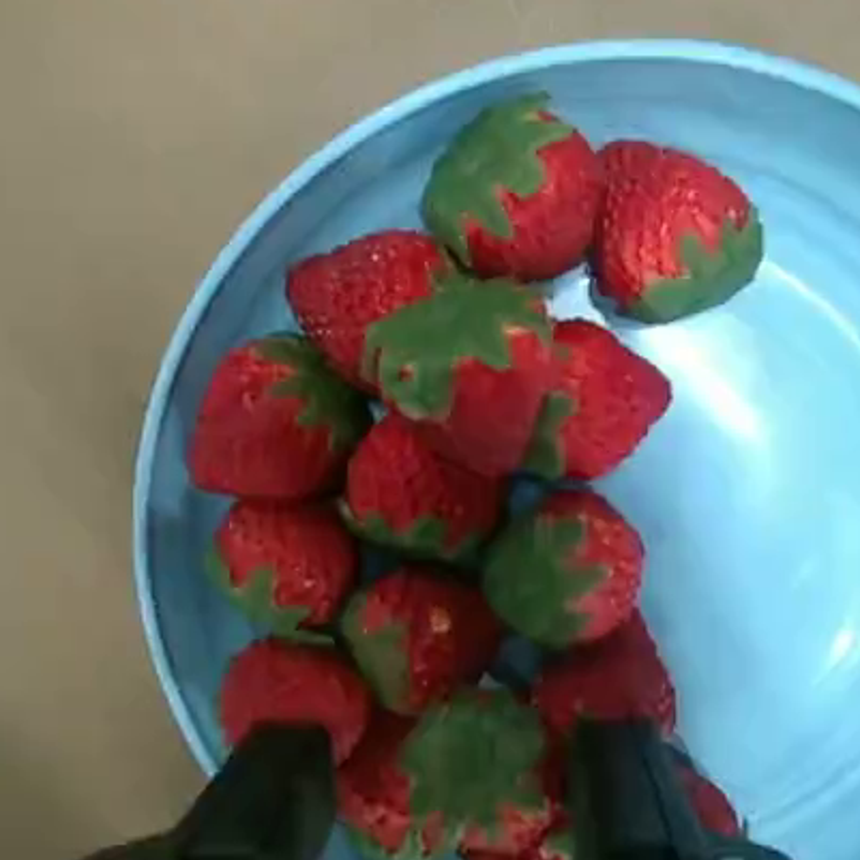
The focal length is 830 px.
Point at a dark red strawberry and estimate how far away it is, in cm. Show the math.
Location: (605, 397)
Edge pixels: (587, 477), (617, 340)
Size in the image = sqrt((617 - 587)^2 + (477 - 340)^2) = 140 px
Physical size ≈ 2.6 cm
Distance from the camera = focal length * physical size / size in the image = 830 * 2.6 / 140 = 15.4 cm
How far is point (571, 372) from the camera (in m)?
0.148
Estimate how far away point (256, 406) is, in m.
0.154
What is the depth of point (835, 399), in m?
0.179
